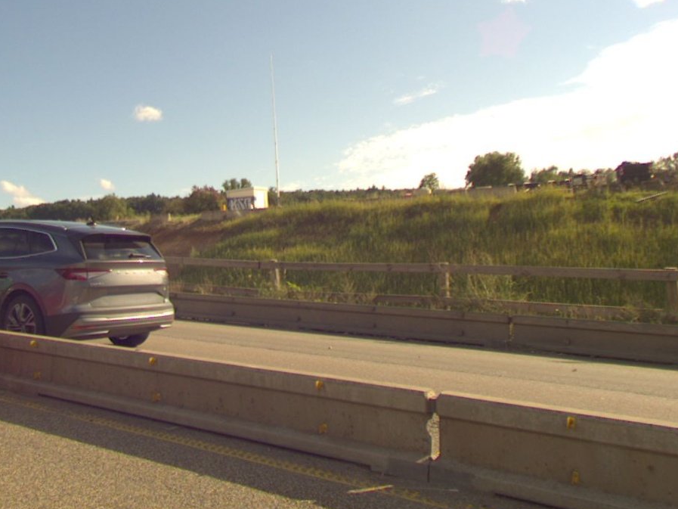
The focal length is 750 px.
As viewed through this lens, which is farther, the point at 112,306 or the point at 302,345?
the point at 302,345

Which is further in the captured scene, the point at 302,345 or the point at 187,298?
the point at 302,345

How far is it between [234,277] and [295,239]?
167 ft

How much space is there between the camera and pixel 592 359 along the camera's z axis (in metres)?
11.0

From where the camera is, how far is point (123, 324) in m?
7.31

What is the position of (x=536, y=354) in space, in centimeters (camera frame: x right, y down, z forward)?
(269, 135, 1130)

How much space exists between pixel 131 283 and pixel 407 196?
55.4 meters

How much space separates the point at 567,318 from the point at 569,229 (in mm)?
35743

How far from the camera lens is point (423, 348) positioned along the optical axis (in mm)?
11217

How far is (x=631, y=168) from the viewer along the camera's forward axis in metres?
50.4

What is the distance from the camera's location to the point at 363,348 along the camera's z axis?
10888mm

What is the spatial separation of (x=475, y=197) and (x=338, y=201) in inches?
426

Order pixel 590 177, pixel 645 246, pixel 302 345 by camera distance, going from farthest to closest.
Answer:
1. pixel 590 177
2. pixel 645 246
3. pixel 302 345

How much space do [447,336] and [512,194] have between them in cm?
4315

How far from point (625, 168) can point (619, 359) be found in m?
42.2

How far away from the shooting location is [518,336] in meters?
11.8

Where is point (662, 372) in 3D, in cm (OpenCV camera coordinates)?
(369, 132, 971)

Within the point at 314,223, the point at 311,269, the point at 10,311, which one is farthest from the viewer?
the point at 314,223

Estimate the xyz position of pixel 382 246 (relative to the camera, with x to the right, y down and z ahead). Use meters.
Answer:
(2.75, -0.53, 51.80)

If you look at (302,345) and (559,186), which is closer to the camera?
(302,345)

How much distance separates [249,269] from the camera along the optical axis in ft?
25.5

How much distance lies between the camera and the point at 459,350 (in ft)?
37.0

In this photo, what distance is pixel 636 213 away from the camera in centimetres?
4562
